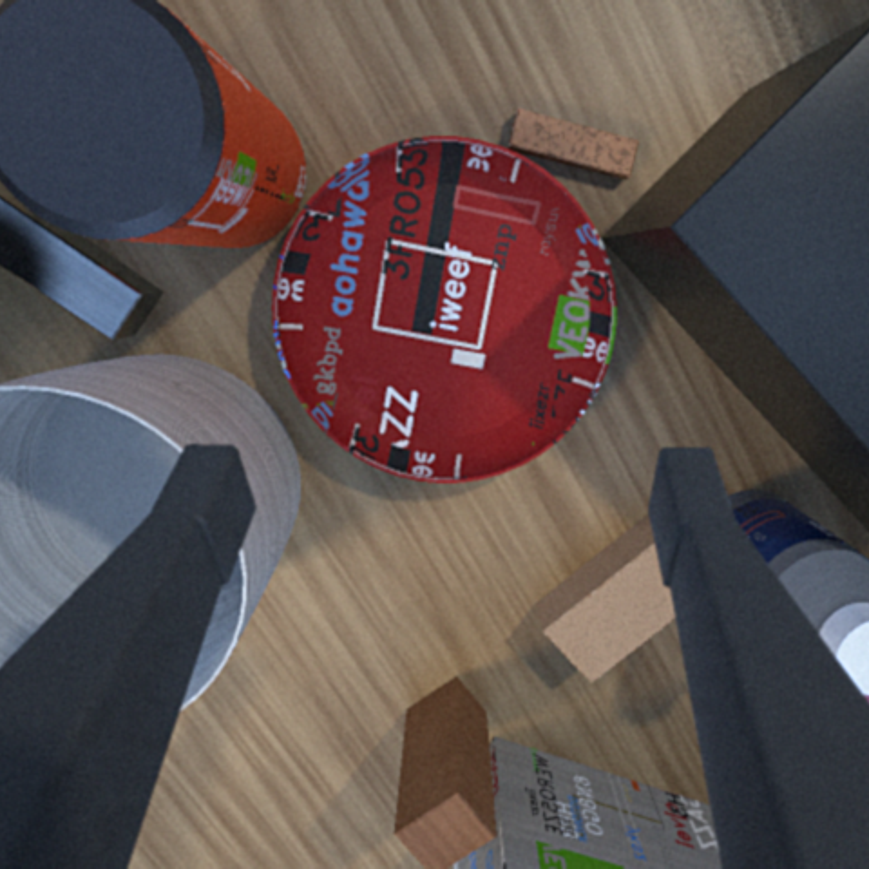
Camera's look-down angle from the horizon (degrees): 76
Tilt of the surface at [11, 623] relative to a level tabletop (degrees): 88
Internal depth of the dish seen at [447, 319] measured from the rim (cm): 2
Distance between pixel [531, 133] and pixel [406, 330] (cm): 10
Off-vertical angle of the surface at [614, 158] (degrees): 90
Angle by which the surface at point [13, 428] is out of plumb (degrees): 3
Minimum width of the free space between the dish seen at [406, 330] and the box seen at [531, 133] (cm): 1
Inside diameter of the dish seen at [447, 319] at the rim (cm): 14
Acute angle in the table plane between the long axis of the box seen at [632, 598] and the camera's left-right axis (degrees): 41
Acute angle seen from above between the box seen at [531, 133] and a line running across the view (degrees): 12
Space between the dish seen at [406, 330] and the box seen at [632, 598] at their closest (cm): 7
